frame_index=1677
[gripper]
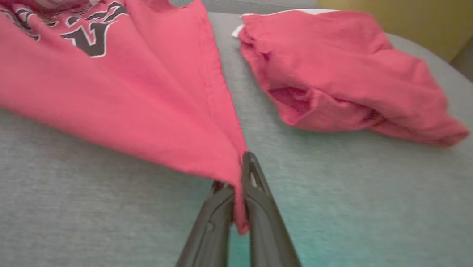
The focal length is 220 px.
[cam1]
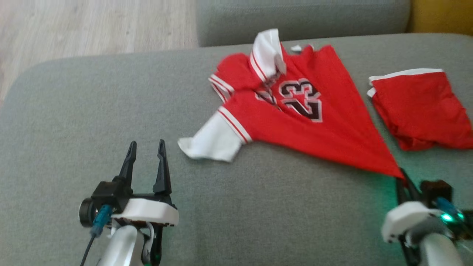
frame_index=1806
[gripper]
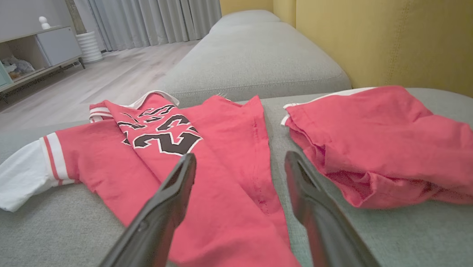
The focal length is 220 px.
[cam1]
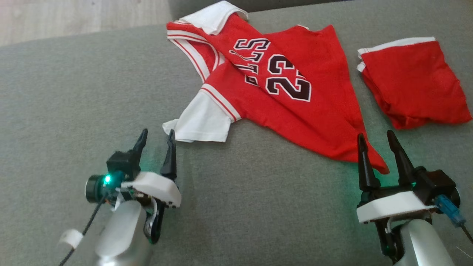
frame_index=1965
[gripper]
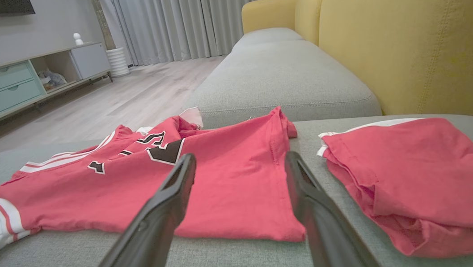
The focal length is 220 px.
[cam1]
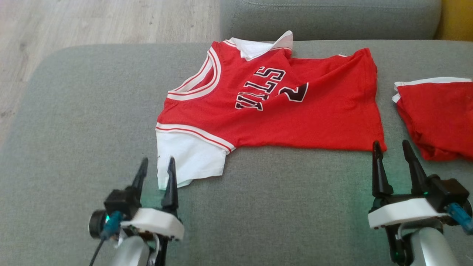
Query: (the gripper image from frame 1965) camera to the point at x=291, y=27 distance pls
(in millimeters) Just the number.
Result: 2470
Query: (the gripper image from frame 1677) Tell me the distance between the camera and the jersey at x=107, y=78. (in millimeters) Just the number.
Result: 146
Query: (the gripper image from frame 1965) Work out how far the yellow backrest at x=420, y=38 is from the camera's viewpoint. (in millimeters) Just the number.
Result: 449
